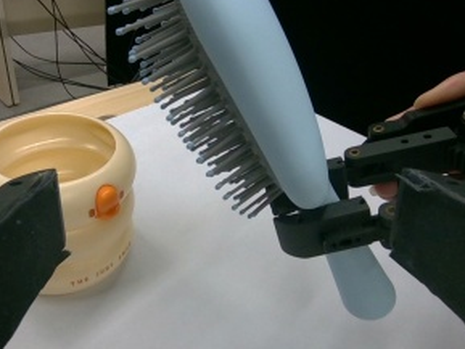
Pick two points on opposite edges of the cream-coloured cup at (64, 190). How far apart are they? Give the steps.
True span ≈ 12.8 cm
Edge pixels: (14, 120), (118, 265)
Span in pixels = √((118 - 14)² + (265 - 120)²) = 178 px
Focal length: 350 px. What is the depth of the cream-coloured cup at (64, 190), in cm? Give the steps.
Distance = focal length × true span / span in pixels = 350 × 12.8 / 178 = 25.2 cm
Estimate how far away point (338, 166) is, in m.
0.169
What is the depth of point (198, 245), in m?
0.305
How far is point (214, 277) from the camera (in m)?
0.280
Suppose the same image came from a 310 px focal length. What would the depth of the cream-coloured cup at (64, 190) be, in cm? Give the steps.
Distance = focal length × true span / span in pixels = 310 × 12.8 / 178 = 22.3 cm
